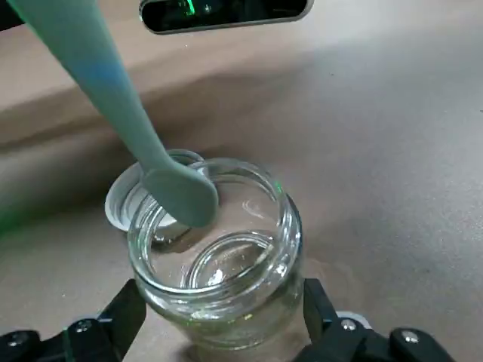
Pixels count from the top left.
My fingers reach the spoon @ (114, 98) once I move 1.6 inches to the left, 3.6 inches up and 1.3 inches back.
